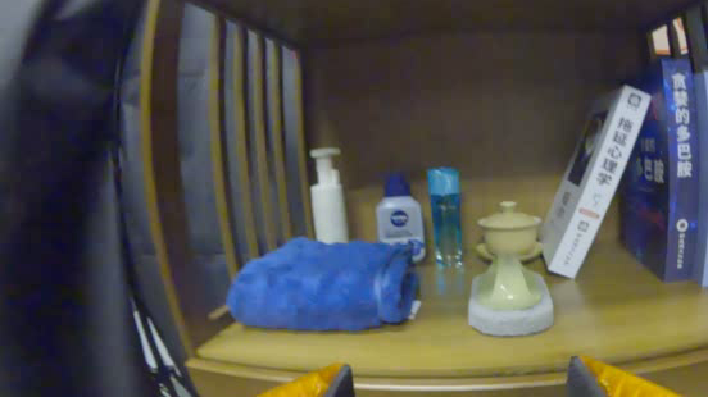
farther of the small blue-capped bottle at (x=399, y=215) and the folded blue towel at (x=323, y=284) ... small blue-capped bottle
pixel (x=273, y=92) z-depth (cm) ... 53.2
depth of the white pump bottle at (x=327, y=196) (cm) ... 56.4
